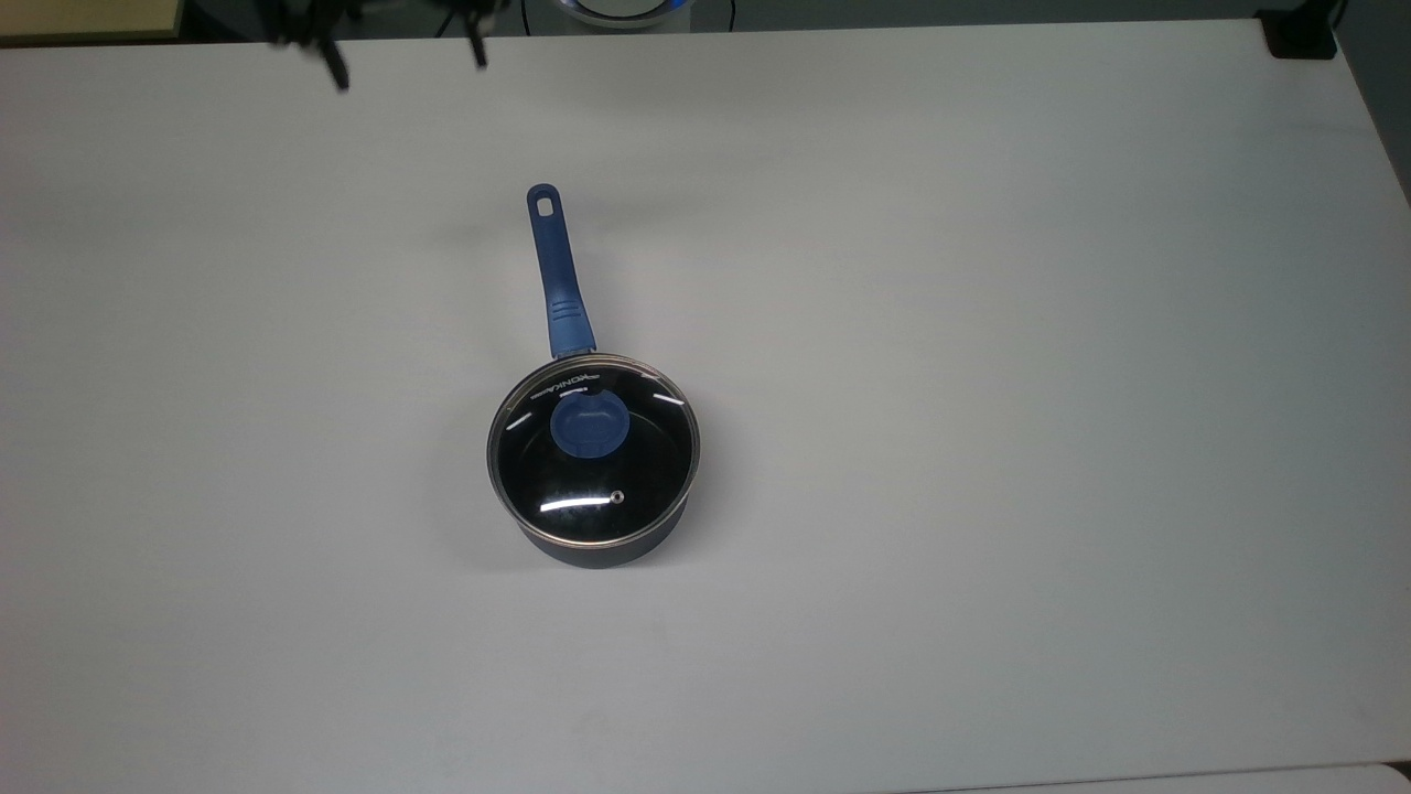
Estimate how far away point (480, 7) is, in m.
0.620
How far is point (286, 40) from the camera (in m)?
0.609
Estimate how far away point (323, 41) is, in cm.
61.5
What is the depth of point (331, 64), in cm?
63.2
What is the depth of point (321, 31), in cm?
60.9
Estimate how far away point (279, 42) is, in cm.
60.8
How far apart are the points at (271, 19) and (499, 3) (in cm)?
13.6
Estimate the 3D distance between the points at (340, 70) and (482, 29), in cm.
9.9
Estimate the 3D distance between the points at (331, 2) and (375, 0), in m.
0.026
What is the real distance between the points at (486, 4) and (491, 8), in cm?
0.6
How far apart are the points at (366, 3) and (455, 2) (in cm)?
5.3
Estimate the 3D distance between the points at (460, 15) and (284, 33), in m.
0.107
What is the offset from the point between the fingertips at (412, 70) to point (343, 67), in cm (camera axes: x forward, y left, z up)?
-0.7, 4.4, -0.1
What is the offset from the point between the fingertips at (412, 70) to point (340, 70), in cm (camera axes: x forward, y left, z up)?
-1.7, 4.3, -0.6
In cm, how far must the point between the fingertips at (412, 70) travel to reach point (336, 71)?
4.9
